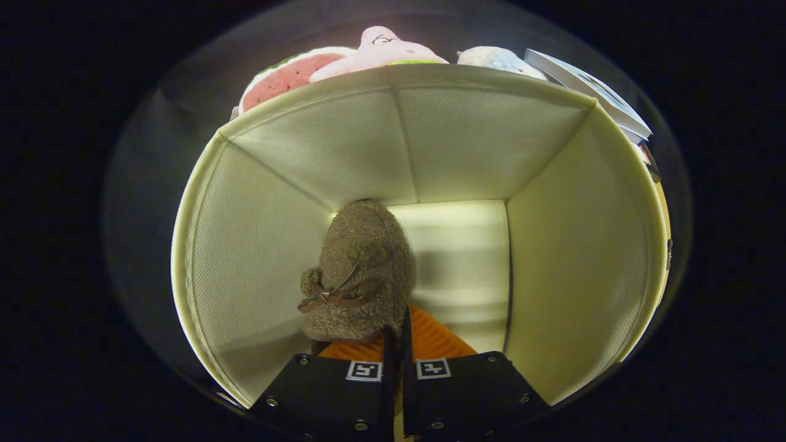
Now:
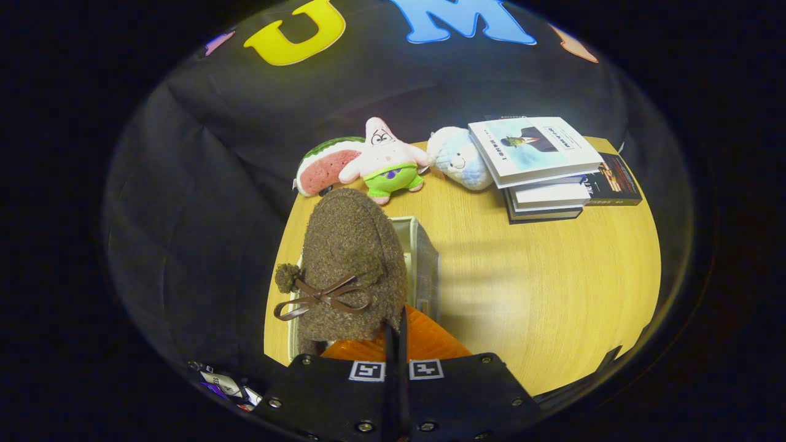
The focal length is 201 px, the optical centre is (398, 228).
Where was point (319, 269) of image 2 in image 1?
moved
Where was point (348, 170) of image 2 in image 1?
[326, 71]
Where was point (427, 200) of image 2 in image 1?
hidden
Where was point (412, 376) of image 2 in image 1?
on the gripper
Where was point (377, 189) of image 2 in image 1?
hidden
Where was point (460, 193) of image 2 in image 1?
hidden
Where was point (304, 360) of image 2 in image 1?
on the gripper
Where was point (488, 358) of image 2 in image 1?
on the gripper
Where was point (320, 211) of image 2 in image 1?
moved
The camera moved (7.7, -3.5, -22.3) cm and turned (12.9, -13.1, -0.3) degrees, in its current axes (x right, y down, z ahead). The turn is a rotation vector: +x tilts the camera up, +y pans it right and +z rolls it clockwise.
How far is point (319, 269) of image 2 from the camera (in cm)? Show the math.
Same point in image 1: it moved, so can't triangulate
Depth by eye ≈ 12.3 cm
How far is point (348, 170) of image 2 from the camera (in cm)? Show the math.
Same point in image 1: (326, 71)
Lens distortion: too large to triangulate
Depth by eye ≈ 46.1 cm
